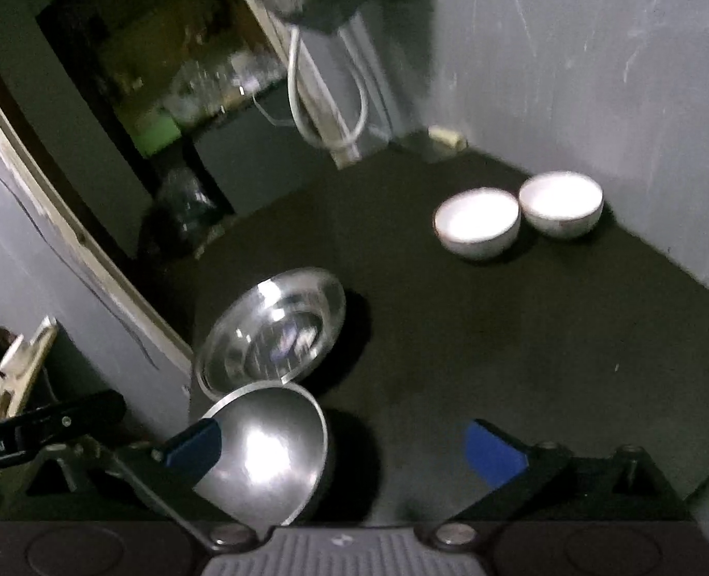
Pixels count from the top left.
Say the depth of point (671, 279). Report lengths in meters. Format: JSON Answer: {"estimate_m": 0.237}
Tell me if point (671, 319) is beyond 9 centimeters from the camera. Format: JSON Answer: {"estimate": true}
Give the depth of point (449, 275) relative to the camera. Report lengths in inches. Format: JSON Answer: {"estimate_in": 13.9}
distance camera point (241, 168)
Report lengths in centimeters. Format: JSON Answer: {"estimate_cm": 121.6}
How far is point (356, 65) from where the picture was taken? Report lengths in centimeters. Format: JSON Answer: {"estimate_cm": 76.1}
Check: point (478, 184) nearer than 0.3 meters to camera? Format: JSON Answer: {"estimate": false}
